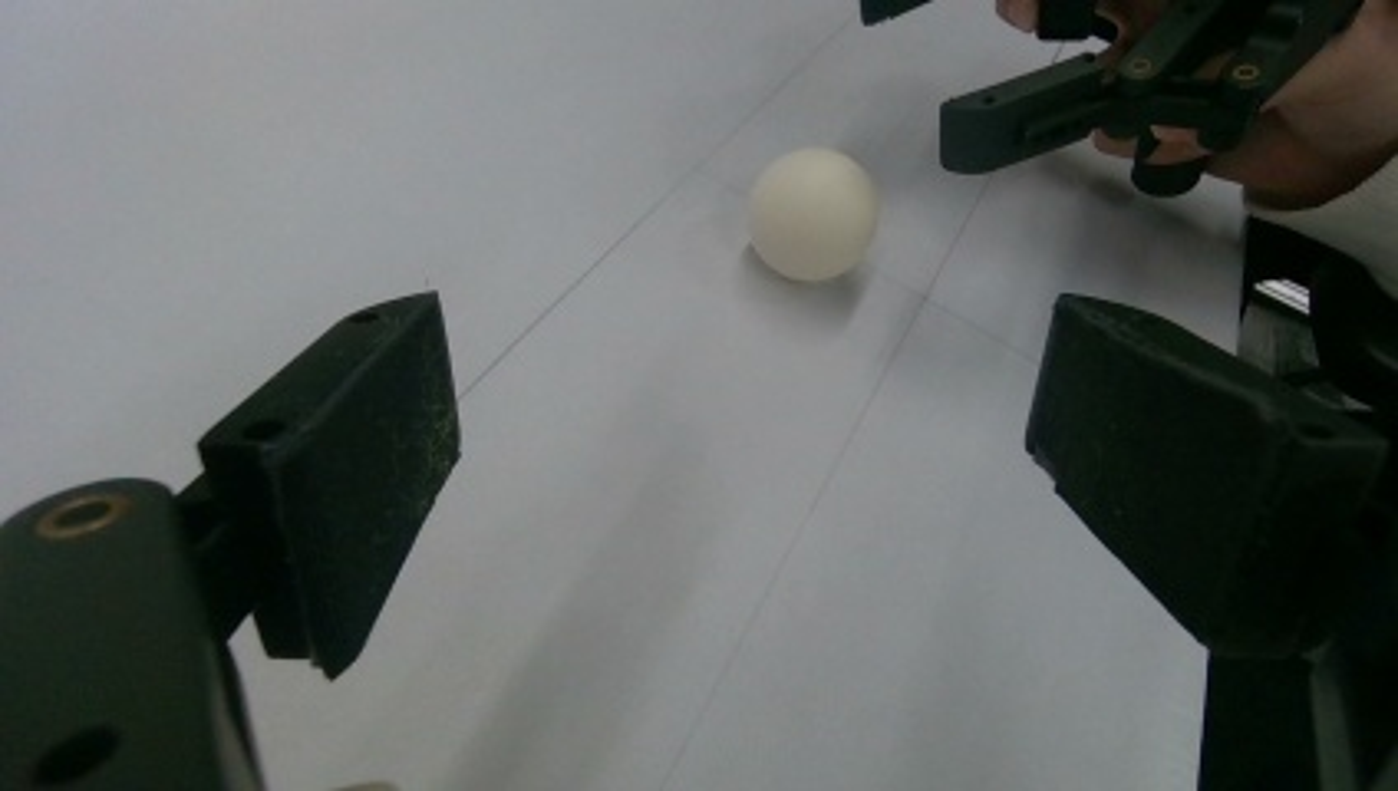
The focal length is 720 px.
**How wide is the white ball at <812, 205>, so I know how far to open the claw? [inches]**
1.5 in.

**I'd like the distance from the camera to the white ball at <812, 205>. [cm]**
20.5 cm.

